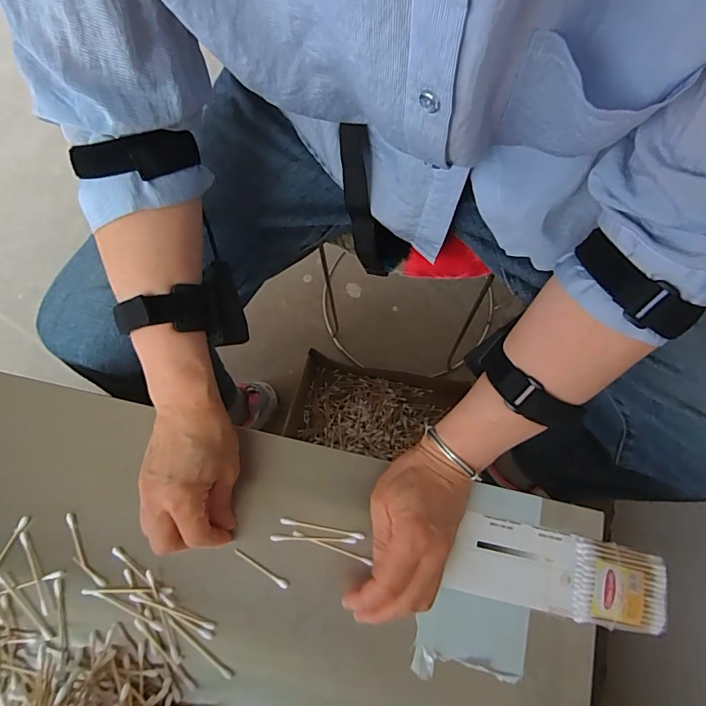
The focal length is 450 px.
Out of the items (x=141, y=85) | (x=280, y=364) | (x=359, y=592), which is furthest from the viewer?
(x=280, y=364)

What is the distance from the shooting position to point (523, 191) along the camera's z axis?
356 millimetres

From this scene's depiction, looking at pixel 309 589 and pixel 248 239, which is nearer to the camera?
pixel 309 589

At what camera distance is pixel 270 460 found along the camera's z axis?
0.404m

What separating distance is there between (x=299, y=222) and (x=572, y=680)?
0.448 m

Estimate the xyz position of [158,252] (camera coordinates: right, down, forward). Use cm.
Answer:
(-13.9, -7.2, 32.0)

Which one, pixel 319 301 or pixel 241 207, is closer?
pixel 241 207

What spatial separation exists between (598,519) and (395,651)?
0.201 metres

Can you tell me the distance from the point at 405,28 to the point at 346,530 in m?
0.347

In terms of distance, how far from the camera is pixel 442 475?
34.2 centimetres

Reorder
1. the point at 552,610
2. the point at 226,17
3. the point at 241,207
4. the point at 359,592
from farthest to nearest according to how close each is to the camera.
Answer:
the point at 241,207 → the point at 552,610 → the point at 359,592 → the point at 226,17

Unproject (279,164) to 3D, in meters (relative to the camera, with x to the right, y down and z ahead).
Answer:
(-0.069, -0.178, 0.422)

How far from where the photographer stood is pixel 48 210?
3.350ft

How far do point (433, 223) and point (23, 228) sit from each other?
3.391ft

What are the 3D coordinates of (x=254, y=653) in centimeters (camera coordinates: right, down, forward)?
(-7.9, 24.0, 35.7)

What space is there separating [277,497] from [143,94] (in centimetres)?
31.7

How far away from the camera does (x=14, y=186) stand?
104.3 cm

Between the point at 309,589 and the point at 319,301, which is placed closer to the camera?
the point at 309,589

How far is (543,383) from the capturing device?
307 mm

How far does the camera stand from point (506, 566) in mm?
371

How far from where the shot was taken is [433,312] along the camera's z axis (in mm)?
953

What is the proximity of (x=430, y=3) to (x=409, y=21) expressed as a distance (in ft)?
0.048

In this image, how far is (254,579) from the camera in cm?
37.3
